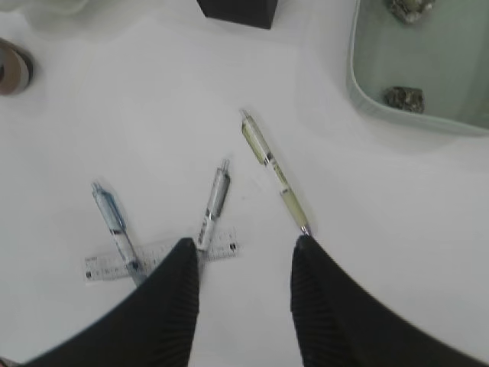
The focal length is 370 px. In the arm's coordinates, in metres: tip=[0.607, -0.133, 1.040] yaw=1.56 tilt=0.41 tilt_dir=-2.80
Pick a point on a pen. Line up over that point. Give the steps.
Pen: pixel (255, 139)
Where the gripper would land: (275, 185)
Gap right in the image ≈ -0.019 m
Gap up in the image ≈ 0.045 m
Image right, in the arm's axes = (cos(yaw), sin(yaw)) = (cos(1.56), sin(1.56)) = (0.011, 1.000)
Image up, in the arm's axes = (-sin(yaw), cos(yaw)) = (-1.000, 0.011)
Move = gap right × image right + gap up × image up = -0.019 × (0.011, 1.000) + 0.045 × (-1.000, 0.011) = (-0.045, -0.019) m
Goal = tip + move = (0.607, -0.133) + (-0.045, -0.019) = (0.562, -0.152) m
Distance to move = √((-0.045)² + (-0.019)²) = 0.049 m
Lined up before moving (within 0.02 m)? 0.049 ≥ 0.02, so no
